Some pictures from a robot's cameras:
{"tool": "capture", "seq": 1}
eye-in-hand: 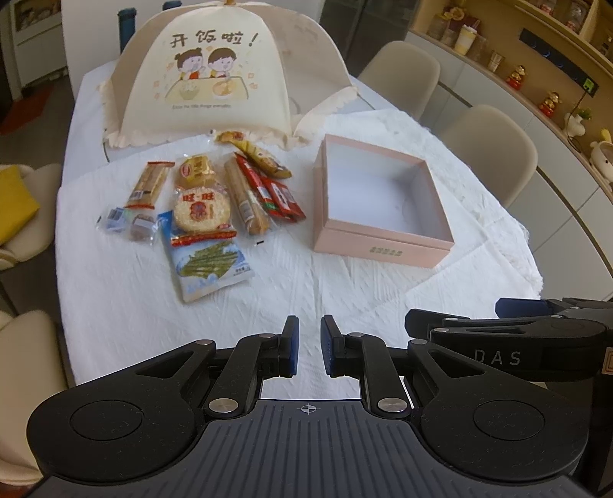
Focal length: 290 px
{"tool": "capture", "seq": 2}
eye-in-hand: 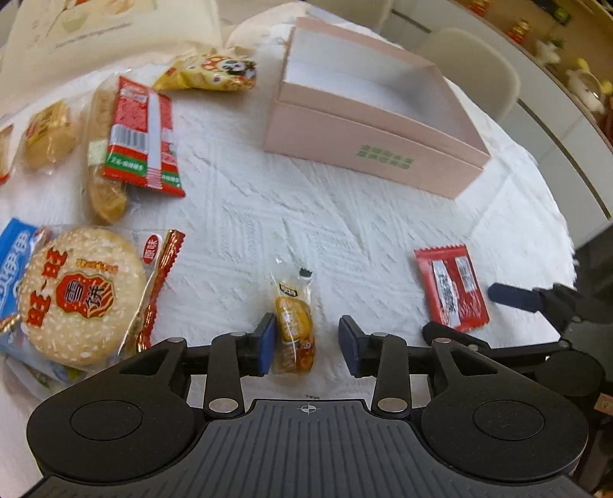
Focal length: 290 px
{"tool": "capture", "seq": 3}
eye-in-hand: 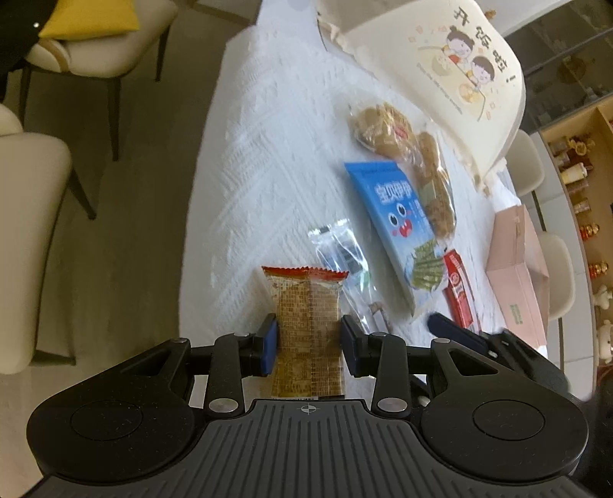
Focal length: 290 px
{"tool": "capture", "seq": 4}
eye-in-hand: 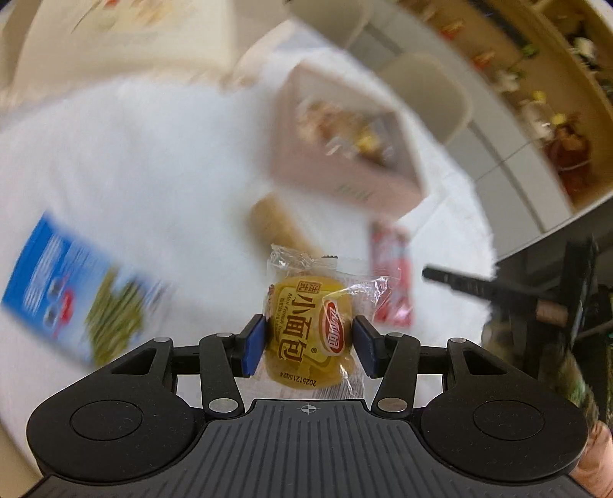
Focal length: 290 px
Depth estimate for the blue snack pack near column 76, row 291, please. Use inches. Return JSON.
{"result_in": 6.7}
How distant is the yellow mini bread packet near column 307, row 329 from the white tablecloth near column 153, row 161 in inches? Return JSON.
{"result_in": 9.9}
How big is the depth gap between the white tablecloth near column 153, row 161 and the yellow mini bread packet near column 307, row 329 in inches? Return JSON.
{"result_in": 5.5}
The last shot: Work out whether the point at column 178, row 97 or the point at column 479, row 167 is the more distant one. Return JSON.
{"result": "point at column 479, row 167"}
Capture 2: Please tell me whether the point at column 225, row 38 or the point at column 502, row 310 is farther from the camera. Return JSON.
{"result": "point at column 225, row 38"}
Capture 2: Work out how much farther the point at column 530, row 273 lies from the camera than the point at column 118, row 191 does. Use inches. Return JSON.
{"result_in": 4.8}
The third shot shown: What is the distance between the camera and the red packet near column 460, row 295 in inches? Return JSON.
{"result_in": 11.8}
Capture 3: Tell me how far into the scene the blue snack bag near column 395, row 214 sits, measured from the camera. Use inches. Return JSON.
{"result_in": 9.8}
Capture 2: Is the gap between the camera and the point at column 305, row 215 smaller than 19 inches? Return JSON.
{"result": true}
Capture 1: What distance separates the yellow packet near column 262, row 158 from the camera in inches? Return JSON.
{"result_in": 16.7}
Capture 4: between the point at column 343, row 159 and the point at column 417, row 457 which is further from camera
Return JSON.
{"result": "point at column 343, row 159"}
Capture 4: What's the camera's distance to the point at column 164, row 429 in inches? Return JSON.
{"result_in": 1.9}
